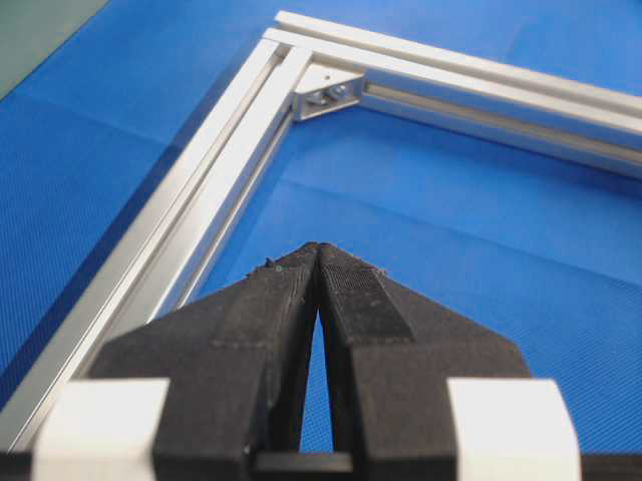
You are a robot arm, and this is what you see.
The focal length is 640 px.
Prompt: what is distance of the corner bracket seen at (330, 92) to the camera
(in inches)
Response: 13.2 inches

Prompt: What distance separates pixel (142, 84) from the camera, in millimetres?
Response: 359 millimetres

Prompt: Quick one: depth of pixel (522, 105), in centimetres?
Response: 32.2 centimetres

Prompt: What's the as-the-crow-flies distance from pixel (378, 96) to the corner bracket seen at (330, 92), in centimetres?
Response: 2.8 centimetres

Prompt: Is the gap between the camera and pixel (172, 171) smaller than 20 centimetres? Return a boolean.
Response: false

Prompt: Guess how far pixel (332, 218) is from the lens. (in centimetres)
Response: 29.9 centimetres

